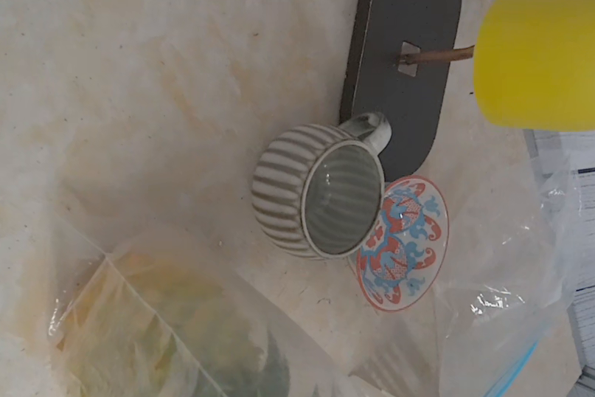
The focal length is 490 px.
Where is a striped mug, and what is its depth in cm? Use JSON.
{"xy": [318, 164], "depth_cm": 35.7}
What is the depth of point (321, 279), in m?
0.484
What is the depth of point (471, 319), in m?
0.642
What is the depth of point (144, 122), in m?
0.356
